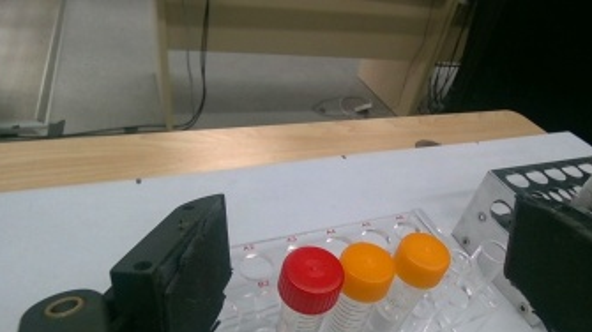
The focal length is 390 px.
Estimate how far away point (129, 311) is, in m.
0.07
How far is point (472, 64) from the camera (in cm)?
141.2
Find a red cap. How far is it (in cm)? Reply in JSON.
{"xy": [310, 279], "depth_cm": 12.1}
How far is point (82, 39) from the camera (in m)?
2.07
